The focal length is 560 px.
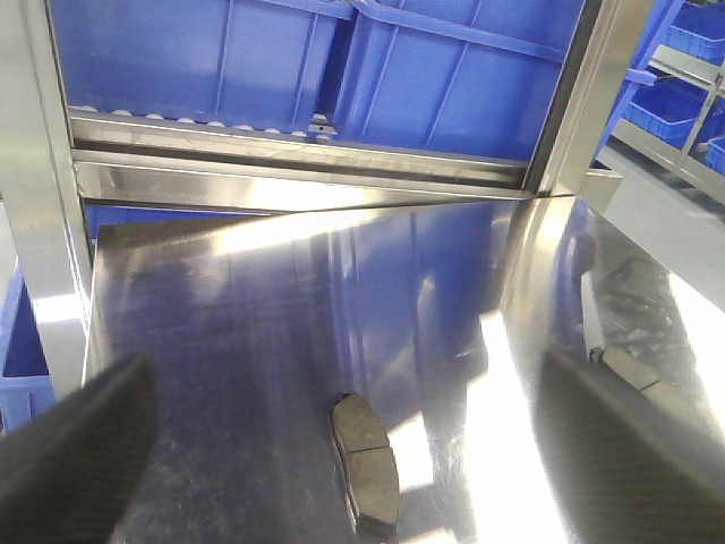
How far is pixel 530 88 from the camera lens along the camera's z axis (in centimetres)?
77.1

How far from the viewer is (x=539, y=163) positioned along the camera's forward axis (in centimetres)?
75.9

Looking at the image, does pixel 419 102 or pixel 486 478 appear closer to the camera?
pixel 486 478

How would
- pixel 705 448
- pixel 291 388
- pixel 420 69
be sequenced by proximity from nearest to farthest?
pixel 705 448, pixel 291 388, pixel 420 69

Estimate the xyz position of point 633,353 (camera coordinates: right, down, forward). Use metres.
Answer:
(0.263, 0.099, 0.521)

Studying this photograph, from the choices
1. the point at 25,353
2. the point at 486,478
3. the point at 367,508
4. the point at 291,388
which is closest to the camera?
the point at 367,508

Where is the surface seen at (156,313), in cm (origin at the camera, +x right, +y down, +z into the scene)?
(-16.7, 5.9, 48.8)

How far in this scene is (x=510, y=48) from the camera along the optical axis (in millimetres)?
713

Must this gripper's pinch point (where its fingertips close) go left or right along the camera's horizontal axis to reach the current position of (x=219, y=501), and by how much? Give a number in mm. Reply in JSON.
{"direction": "left", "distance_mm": 81}

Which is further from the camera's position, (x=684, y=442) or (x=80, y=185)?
(x=80, y=185)

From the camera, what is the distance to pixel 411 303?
0.54m

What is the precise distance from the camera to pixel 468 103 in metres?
0.76

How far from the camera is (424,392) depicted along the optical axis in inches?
17.54

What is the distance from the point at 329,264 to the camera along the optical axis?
0.58 m

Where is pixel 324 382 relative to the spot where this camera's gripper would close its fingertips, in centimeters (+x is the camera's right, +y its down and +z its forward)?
(-2.0, 7.8, 32.1)

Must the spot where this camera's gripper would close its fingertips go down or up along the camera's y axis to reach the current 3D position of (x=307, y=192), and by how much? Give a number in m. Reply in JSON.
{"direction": "up", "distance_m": 0.093}

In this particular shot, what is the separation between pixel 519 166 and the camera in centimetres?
79.2

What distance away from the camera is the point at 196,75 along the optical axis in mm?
673

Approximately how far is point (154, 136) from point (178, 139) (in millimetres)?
25

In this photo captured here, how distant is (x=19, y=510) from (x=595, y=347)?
53.0 cm

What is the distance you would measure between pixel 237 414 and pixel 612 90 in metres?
0.59

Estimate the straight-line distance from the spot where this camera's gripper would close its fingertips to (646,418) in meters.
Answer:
0.06

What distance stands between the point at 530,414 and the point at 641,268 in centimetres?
30.0

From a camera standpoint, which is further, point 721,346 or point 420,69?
point 420,69

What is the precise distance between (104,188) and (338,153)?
266mm

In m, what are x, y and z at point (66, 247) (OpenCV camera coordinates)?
(-0.289, 0.002, 0.578)

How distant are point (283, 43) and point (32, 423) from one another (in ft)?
2.15
